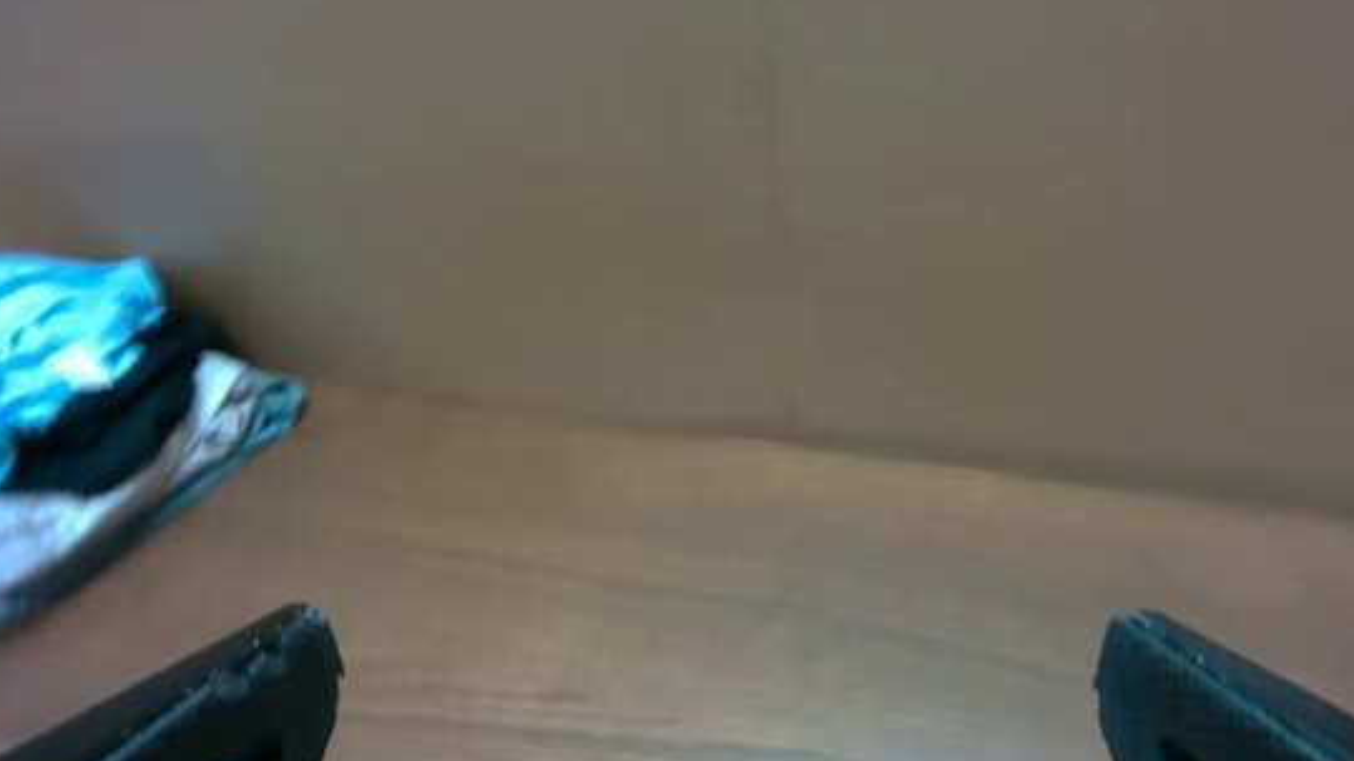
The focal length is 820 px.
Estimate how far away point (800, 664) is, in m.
0.531
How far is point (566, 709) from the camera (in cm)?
51.9
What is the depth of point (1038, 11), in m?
0.445
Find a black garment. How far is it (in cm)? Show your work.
Pixel: (89, 453)
Endpoints: (98, 392), (154, 457)
Size in pixels = sqrt((154 - 98)**2 + (457 - 392)**2) = 86 px
True size ~ 6.6 cm
Depth = focal length * true size / size in pixels = 820 * 6.6 / 86 = 62.9 cm
